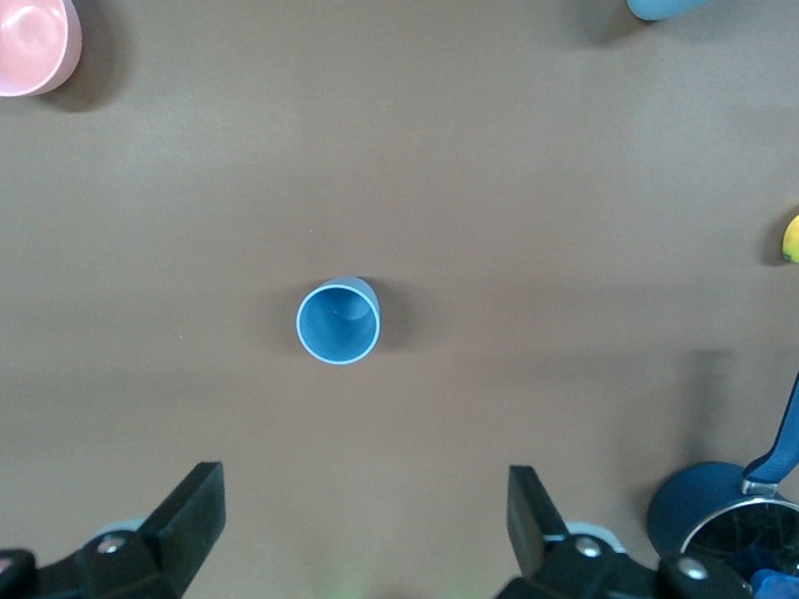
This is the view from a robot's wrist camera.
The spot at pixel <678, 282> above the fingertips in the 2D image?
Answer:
Yes.
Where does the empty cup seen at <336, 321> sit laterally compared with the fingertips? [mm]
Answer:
61 mm left, more or less.
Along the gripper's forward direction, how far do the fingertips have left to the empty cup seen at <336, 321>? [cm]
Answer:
That'd be 38.8 cm.
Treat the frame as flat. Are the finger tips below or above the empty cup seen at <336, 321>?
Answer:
The finger tips appear below the empty cup seen at <336, 321> in the frame.
